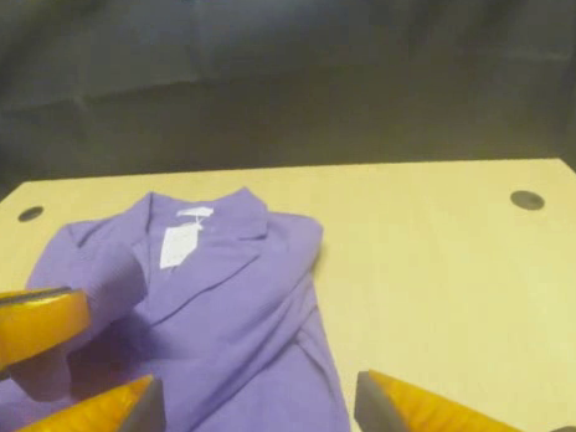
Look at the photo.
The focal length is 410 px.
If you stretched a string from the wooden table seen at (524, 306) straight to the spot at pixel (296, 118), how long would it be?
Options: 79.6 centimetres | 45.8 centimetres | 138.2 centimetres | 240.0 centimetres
45.8 centimetres

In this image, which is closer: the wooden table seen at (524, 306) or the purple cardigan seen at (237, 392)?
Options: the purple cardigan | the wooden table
the purple cardigan

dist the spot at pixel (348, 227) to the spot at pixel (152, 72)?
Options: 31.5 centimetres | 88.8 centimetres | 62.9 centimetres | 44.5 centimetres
44.5 centimetres

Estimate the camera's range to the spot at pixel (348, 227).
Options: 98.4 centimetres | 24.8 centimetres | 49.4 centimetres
49.4 centimetres

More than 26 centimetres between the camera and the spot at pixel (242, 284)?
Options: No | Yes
Yes

